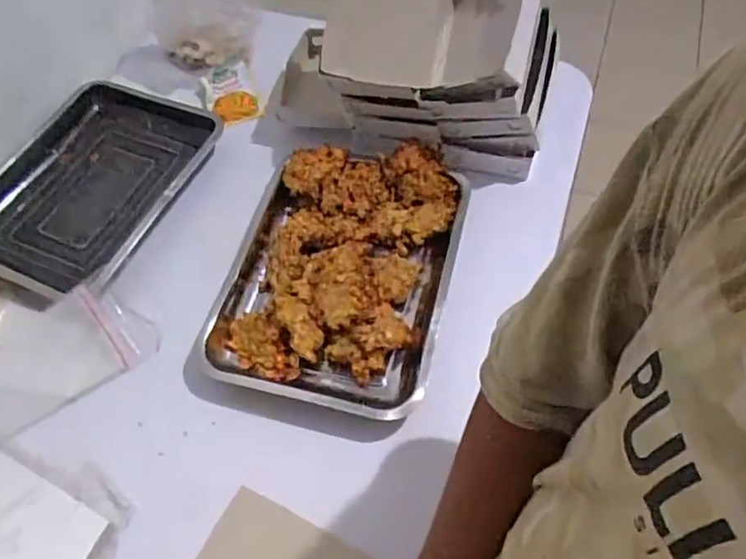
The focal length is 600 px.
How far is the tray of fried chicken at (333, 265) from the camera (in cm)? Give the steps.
Edge pixels: (414, 141), (345, 413)
True size ≈ 34.3 cm
Size in pixels = √((414 - 345)² + (413 - 141)²) = 281 px
Depth = focal length × true size / size in pixels = 600 × 34.3 / 281 = 73.2 cm
